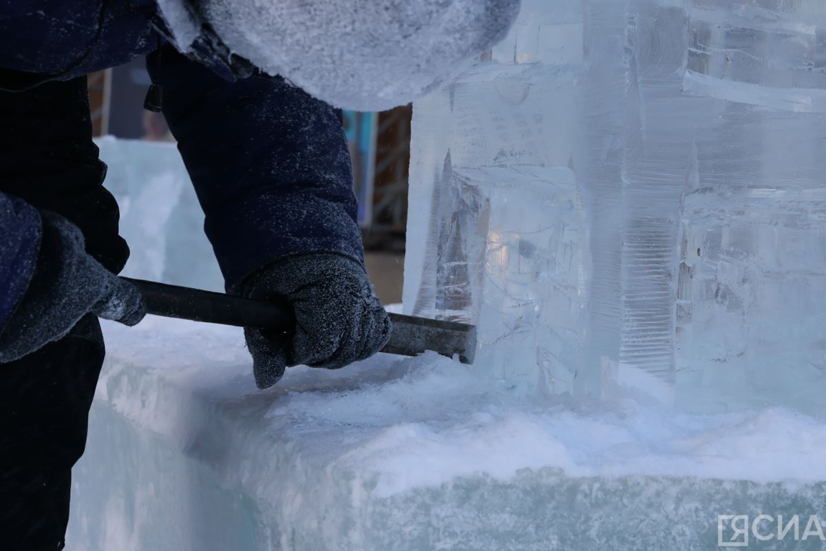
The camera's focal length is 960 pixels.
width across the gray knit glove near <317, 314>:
117 millimeters.
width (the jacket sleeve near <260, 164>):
151 millimeters.
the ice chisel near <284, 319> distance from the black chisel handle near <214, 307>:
81 millimeters.
